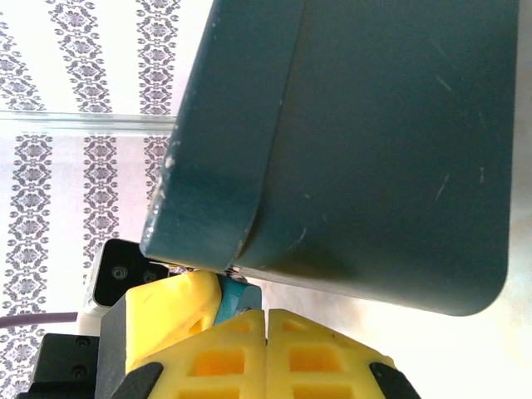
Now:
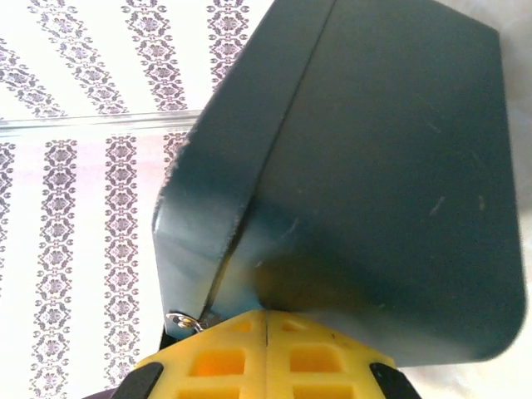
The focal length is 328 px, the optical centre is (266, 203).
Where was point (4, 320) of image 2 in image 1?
out of view
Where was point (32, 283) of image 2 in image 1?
out of view
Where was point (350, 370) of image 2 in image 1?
on the gripper
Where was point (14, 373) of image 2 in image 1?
out of view
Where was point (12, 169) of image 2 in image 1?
out of view
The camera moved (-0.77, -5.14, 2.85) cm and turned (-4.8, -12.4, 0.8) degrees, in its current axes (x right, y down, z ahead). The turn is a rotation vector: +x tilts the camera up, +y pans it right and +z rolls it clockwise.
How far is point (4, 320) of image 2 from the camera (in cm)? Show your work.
Match in image 1: out of view, so can't triangulate
Depth ≈ 64.6 cm
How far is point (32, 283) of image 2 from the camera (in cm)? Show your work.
Match in image 1: out of view, so can't triangulate
Depth ≈ 66.9 cm
